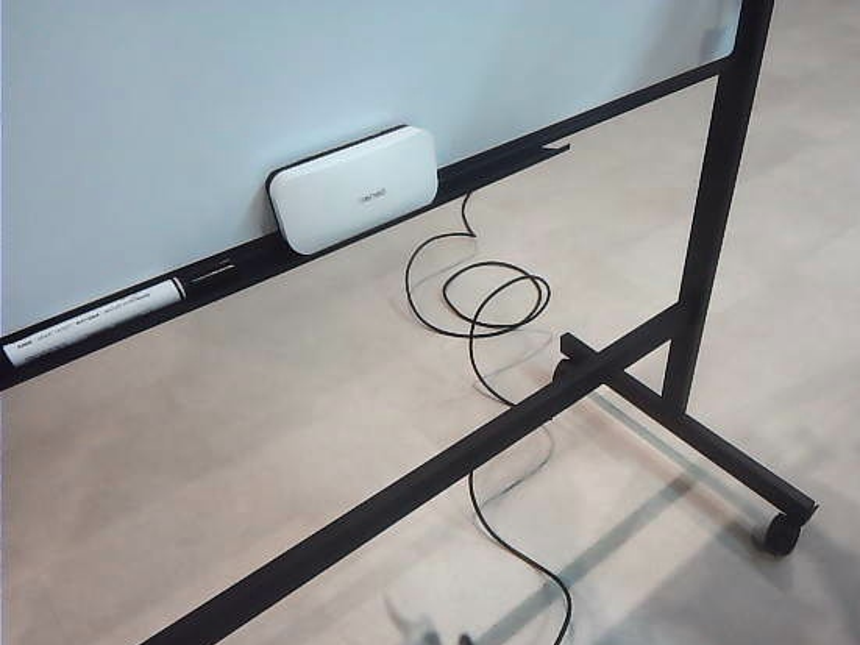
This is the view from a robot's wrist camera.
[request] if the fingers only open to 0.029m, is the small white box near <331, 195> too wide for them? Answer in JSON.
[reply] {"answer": true}
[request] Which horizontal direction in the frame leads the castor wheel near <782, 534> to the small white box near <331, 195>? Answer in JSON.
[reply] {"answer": "left"}
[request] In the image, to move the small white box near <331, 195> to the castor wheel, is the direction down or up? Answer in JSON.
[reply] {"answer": "down"}
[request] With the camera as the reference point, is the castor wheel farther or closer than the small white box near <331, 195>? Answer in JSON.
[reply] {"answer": "farther"}
